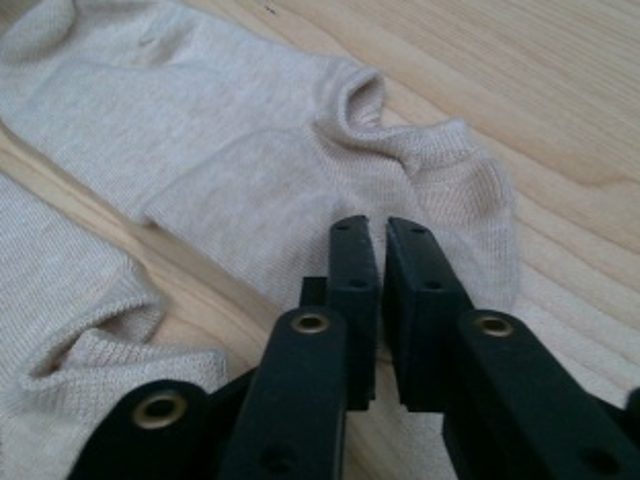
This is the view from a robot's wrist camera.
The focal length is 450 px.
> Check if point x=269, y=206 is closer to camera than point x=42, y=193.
Yes.
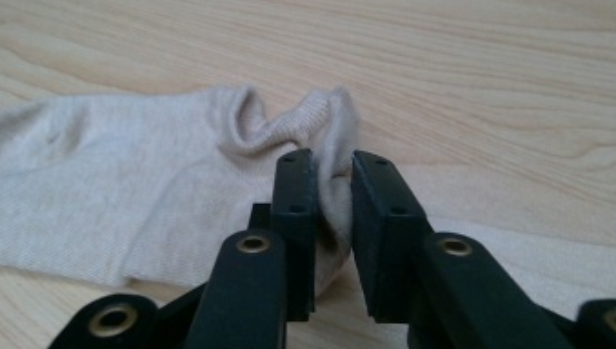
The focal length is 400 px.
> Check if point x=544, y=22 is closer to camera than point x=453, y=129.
No.
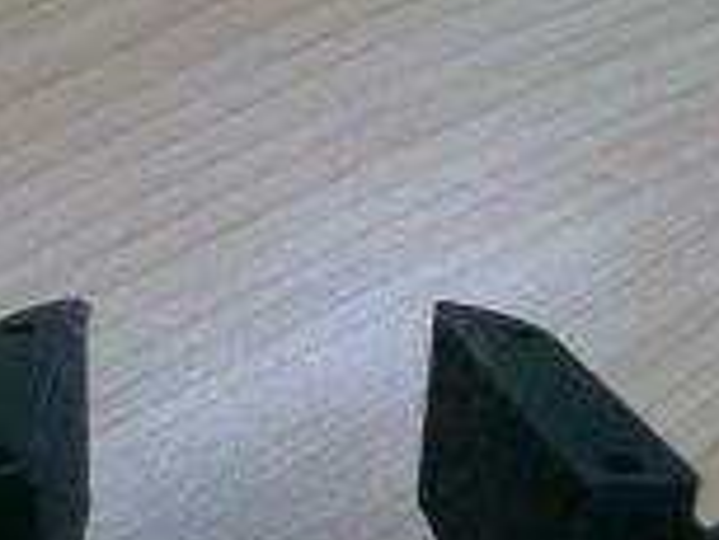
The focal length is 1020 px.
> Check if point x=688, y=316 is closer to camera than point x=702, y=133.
Yes.
